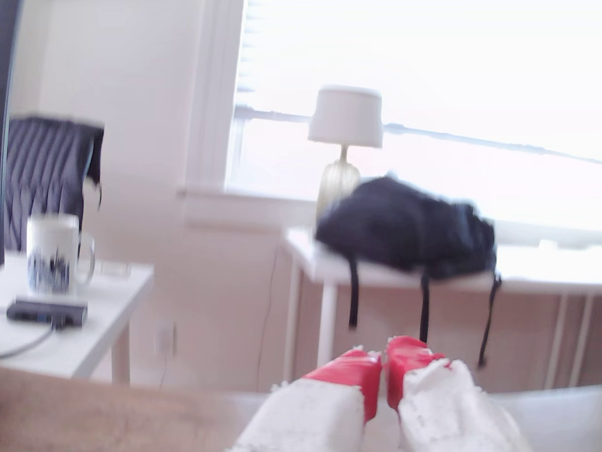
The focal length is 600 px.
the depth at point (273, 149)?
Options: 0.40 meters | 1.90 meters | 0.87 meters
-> 1.90 meters
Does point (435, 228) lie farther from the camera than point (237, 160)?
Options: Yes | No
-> No
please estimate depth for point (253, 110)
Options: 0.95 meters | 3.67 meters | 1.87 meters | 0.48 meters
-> 1.87 meters
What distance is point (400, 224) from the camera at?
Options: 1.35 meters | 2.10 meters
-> 1.35 meters
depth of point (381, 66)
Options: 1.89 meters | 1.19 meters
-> 1.89 meters
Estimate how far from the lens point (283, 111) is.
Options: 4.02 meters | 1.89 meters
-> 1.89 meters
